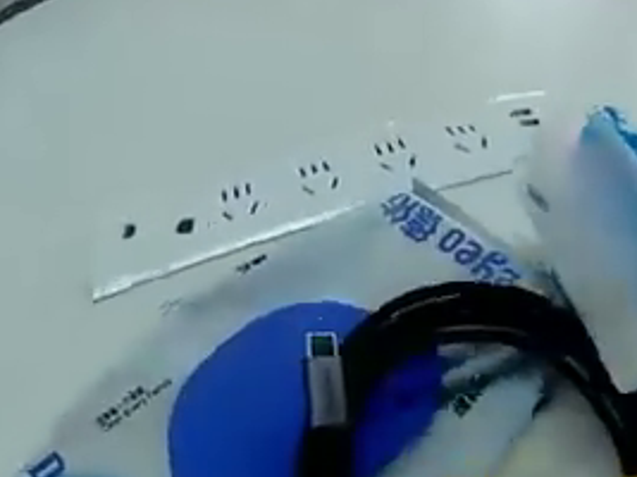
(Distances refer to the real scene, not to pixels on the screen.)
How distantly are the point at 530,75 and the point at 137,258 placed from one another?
22.2 cm

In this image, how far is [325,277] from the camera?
7.23 inches

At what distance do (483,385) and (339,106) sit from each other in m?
0.163

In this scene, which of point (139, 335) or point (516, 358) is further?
point (139, 335)

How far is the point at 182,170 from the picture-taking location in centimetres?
24.1

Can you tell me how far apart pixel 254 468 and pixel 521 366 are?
0.085 m

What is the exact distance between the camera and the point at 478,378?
0.458ft

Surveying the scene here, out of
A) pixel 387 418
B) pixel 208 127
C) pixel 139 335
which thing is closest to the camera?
pixel 387 418

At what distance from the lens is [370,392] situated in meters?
0.133

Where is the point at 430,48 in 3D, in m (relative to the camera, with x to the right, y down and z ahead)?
(0.063, -0.113, 0.278)

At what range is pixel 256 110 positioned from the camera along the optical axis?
26.2 cm

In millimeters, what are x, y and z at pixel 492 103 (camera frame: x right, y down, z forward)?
(86, -70, 239)

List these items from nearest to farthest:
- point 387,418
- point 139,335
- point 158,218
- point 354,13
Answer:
point 387,418 < point 139,335 < point 158,218 < point 354,13

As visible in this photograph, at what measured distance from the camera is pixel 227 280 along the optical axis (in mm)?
191

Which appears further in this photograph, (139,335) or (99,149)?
(99,149)

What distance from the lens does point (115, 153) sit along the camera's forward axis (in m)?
0.262

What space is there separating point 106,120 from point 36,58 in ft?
0.613

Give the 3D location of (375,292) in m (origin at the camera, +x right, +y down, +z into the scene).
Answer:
(0.020, 0.019, 0.176)

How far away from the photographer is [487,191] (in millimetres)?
203

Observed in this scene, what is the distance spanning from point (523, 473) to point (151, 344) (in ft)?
0.441

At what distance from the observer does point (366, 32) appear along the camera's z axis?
299mm

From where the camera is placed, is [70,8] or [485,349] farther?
[70,8]

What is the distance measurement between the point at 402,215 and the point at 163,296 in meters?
0.100
